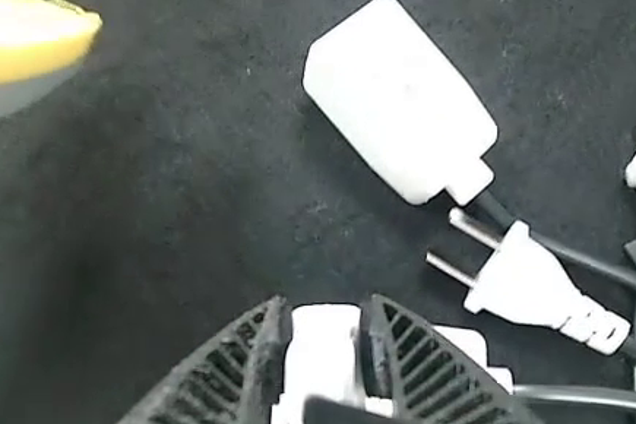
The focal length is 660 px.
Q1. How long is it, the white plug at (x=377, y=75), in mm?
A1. 57

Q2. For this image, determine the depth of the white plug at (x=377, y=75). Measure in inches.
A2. 6.7

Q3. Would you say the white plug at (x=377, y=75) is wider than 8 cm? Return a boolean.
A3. False

